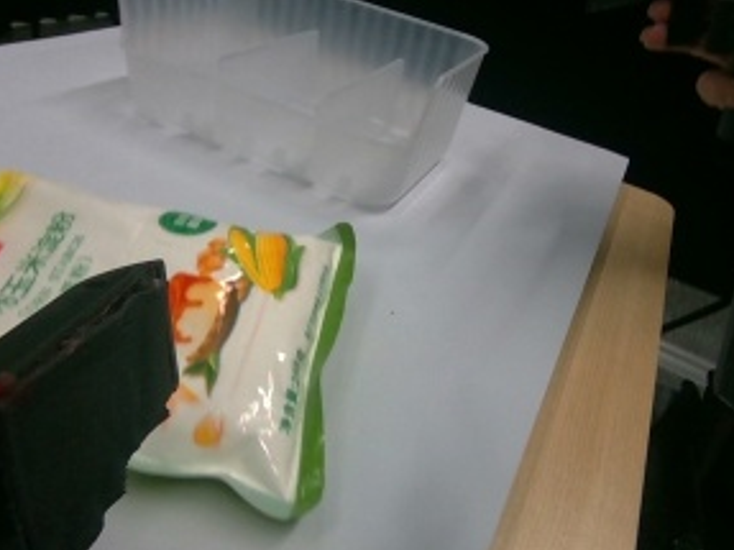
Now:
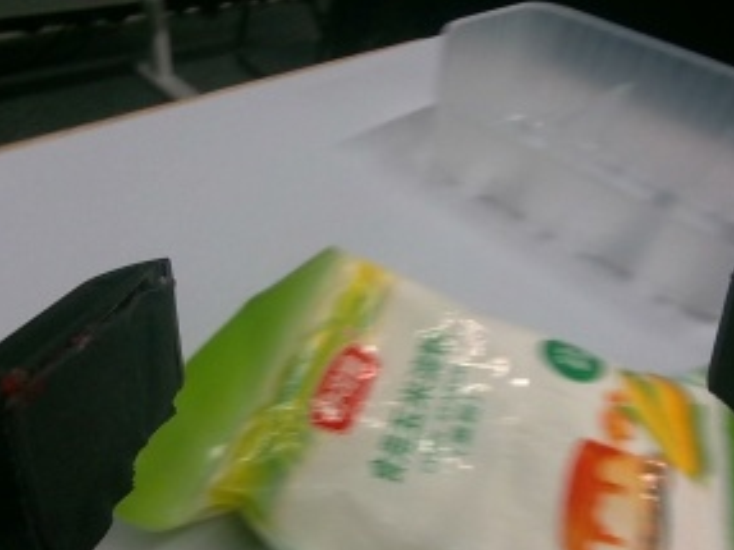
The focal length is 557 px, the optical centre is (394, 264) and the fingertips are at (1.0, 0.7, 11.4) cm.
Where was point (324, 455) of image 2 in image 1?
out of view
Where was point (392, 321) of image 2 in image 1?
[23, 213]
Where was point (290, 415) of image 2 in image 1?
out of view
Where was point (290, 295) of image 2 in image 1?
out of view
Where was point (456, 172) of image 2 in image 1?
[157, 116]
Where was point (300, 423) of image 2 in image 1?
out of view
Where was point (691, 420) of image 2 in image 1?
[286, 255]
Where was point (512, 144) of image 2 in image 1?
[198, 79]
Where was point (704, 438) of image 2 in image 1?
[294, 267]
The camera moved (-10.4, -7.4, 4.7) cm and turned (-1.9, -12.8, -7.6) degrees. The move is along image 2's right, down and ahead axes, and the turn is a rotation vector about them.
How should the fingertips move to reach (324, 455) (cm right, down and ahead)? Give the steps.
Same point in image 1: out of view, so can't triangulate
Depth ≈ 18.8 cm
Right of the camera = (x - centre x) × depth / focal length = (324 - 394) × 18.8 / 557 = -2.4 cm
Down from the camera = (y - centre y) × depth / focal length = (455 - 264) × 18.8 / 557 = 6.4 cm
From the fingertips = (right, down, depth) - fingertips = (-2.4, 6.4, 18.8) - (1.0, 0.7, 11.4) = (-3.4, 5.7, 7.4) cm
Between the fingers? no
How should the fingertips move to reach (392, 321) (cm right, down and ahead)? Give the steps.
Same point in image 1: (23, 213)
Lens distortion: small
Without the rotation = (23, 213) rotated by (1.9, 12.8, 7.6) degrees = (190, 165)
Disparity in x = 190 - 392 = -202 px
Pixels from centre = 190 - 394 = -204 px
Depth = (focal length × move right - pixels from centre × move ahead) / disparity = (557 × (-10.4) - (-204) × 4.7) / (-202) = (-5792.8 - (-958.8)) / (-202) = -4834 / (-202) = 23.9 cm
Right of the camera = (x - centre x) × depth / focal length = (392 - 394) × 23.9 / 557 = -0.1 cm
Down from the camera = (y - centre y) × depth / focal length = (321 - 264) × 23.9 / 557 = 2.4 cm
From the fingertips = (right, down, depth) - fingertips = (-0.1, 2.4, 23.9) - (1.0, 0.7, 11.4) = (-1.1, 1.7, 12.5) cm
Between the fingers? no
